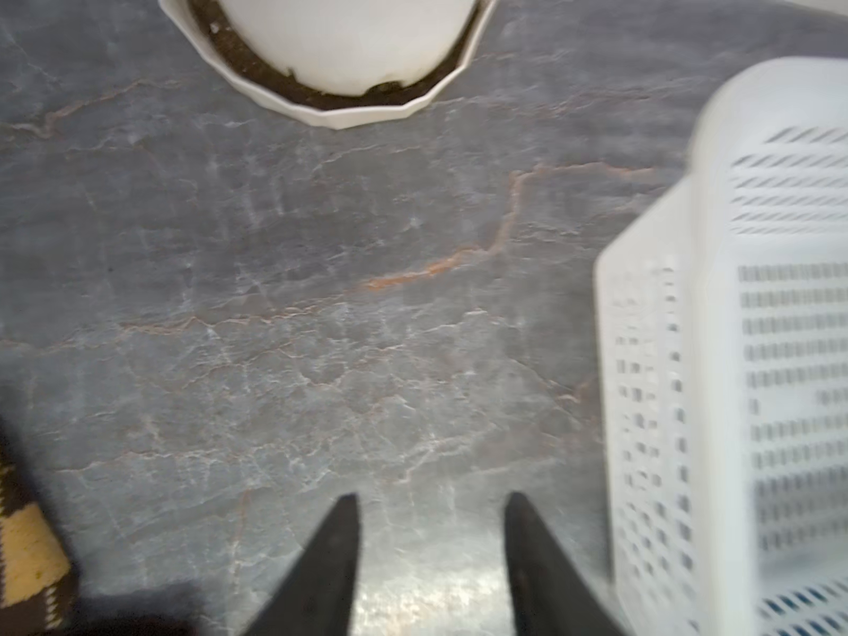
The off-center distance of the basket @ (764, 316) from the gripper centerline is 21.4 centimeters right.
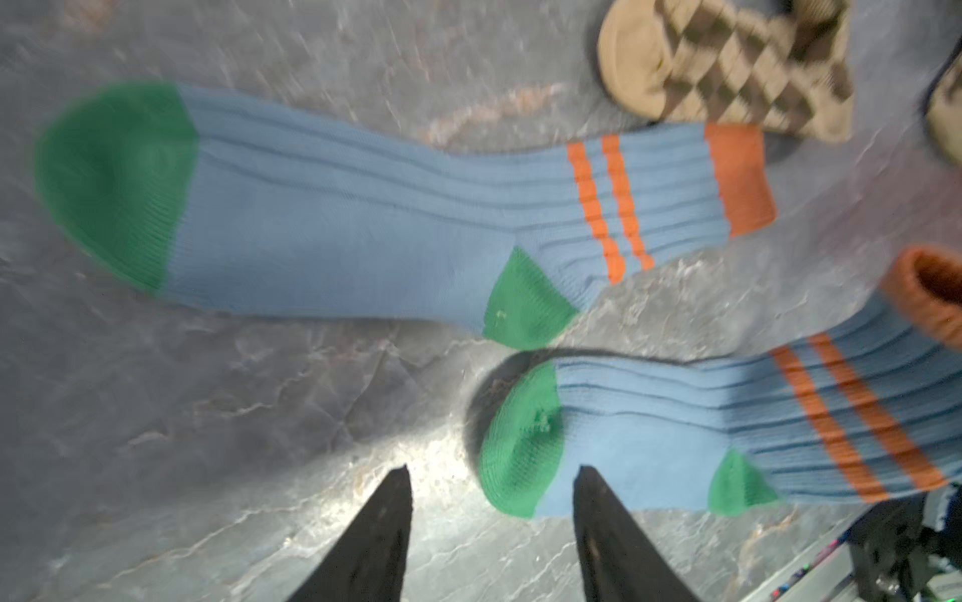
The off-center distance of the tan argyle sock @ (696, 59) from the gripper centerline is 11.8 centimeters right.
